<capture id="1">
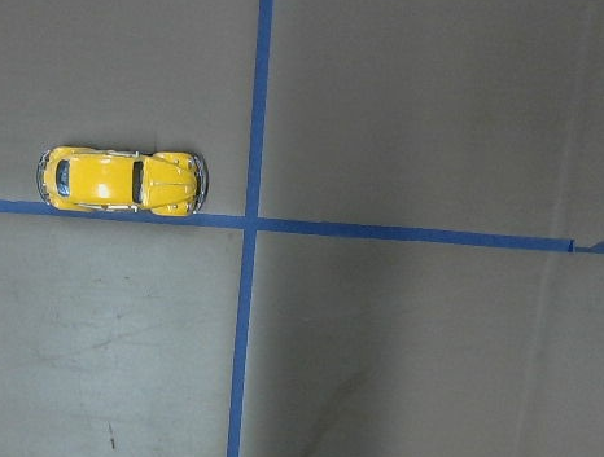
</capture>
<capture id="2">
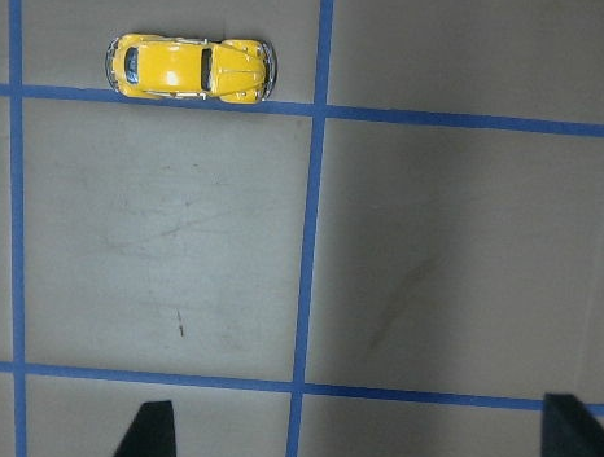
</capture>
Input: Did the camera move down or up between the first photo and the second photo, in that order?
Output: down
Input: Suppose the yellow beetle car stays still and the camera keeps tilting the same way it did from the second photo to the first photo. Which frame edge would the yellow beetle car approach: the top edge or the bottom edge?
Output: the bottom edge
